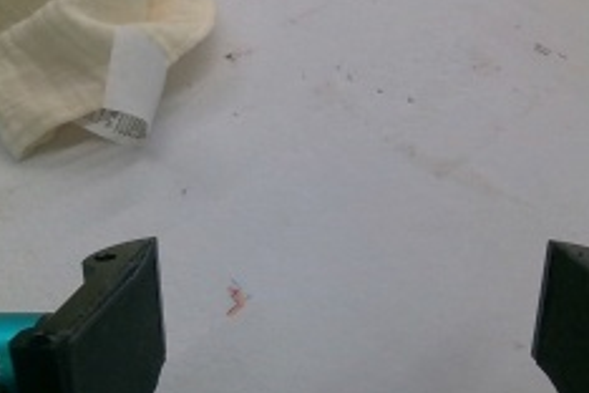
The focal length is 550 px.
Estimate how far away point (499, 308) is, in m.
0.17
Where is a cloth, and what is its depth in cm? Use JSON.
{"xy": [71, 18], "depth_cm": 20.7}
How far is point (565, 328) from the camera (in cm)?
9.3
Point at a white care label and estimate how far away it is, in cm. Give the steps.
Location: (122, 122)
Edge pixels: (108, 137), (150, 39)
Apparent size = √((150 - 108)² + (137 - 39)²) = 107 px
Physical size ≈ 4.2 cm
Depth = focal length × physical size / apparent size = 550 × 4.2 / 107 = 21.6 cm
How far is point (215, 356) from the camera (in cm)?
15.8
